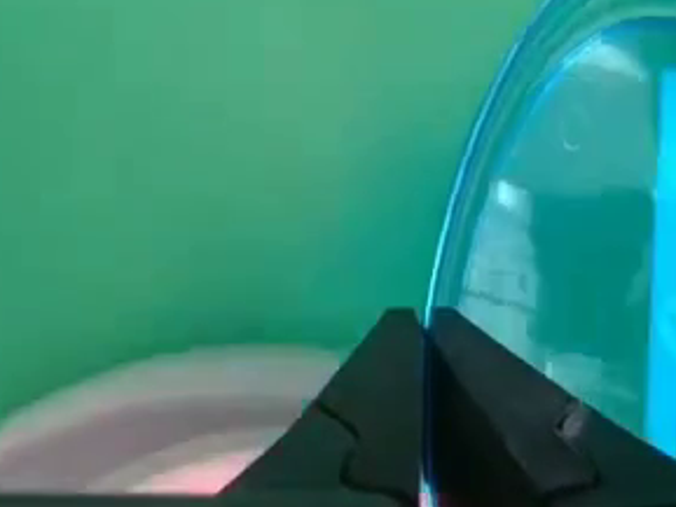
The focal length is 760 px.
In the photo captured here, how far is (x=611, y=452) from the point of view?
6.6 centimetres

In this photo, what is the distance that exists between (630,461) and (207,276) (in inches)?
7.35

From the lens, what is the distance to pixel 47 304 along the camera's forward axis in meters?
0.23

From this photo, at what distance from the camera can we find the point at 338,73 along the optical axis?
0.799 feet

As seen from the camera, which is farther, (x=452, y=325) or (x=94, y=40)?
(x=94, y=40)

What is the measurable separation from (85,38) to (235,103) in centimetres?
5.1

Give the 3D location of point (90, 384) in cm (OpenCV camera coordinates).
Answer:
(-7.4, 3.9, 23.0)

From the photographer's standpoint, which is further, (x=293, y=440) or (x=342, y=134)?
(x=342, y=134)

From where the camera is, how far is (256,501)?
36 mm

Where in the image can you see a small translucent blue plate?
(667, 204)

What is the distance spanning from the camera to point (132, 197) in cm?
23.6

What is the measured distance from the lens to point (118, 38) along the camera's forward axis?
0.23 m

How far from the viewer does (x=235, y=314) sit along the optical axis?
0.24 m

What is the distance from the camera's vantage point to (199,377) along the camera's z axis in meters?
0.23

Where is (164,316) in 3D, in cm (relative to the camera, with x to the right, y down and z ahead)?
(-5.4, 1.9, 23.7)

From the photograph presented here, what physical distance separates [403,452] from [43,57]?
0.679 ft

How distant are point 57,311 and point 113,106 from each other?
0.07 meters
